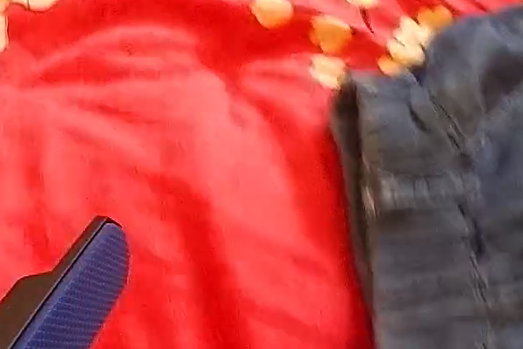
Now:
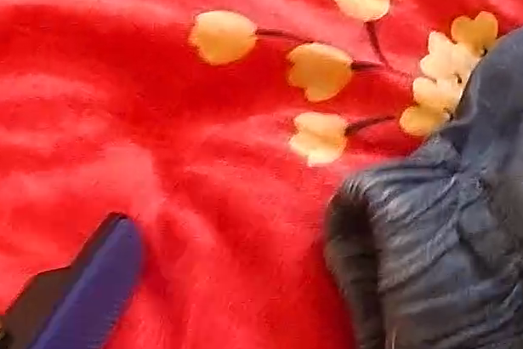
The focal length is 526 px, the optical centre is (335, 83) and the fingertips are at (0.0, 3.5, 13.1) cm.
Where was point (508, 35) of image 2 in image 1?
[457, 20]
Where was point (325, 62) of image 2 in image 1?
[334, 29]
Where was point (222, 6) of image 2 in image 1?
out of view
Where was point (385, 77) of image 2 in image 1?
[372, 39]
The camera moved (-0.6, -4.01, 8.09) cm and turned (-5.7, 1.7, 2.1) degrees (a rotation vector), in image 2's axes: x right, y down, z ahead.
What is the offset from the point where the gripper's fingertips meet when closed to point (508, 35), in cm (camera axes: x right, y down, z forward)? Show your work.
Match in image 1: (457, 20)
Lens distortion: small
Corrected for the turn = (457, 20) rotated by (5.7, -1.7, -2.1) degrees = (439, -38)
Parallax in y = -38 − 35 = -73 px
Pixels from centre = -38 − 83 = -121 px
Depth = (focal length × move down − pixels from centre × move ahead) / parallax = (526 × (-4.01) − (-121) × 8.09) / (-73) = (-2109.26 − (-978.89)) / (-73) = -1130.37 / (-73) = 15.5 cm
Right of the camera ≈ 5.3 cm
Down from the camera ≈ -1.5 cm
From the fingertips = (right, down, depth) − fingertips = (5.3, -1.5, 15.5) − (0.0, 3.5, 13.1) = (5.3, -5.0, 2.4) cm
Is that point where the fingertips would close? no
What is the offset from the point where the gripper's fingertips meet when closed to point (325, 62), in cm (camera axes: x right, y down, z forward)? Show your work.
Match in image 1: (334, 29)
Lens distortion: small
Corrected for the turn = (334, 29) rotated by (5.7, -1.7, -2.1) degrees = (315, -24)
Parallax in y = -24 − 62 = -86 px
Pixels from centre = -24 − 83 = -107 px
Depth = (focal length × move down − pixels from centre × move ahead) / parallax = (526 × (-4.01) − (-107) × 8.09) / (-86) = (-2109.26 − (-865.63)) / (-86) = -1243.63 / (-86) = 14.5 cm
Right of the camera = (x − centre x) × depth / focal length = (325 − 335) × 14.5 / 526 = -0.3 cm
Down from the camera = (y − centre y) × depth / focal length = (62 − 83) × 14.5 / 526 = -0.6 cm
From the fingertips = (right, down, depth) − fingertips = (-0.3, -0.6, 14.5) − (0.0, 3.5, 13.1) = (-0.3, -4.1, 1.4) cm
Is that point where the fingertips would close? no
